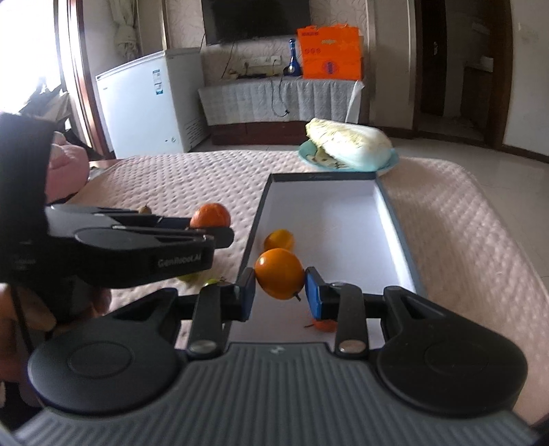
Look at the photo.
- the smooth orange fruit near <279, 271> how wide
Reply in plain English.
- My estimate is 2.5 cm.
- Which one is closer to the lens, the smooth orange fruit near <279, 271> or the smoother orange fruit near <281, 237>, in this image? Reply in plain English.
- The nearer one is the smooth orange fruit.
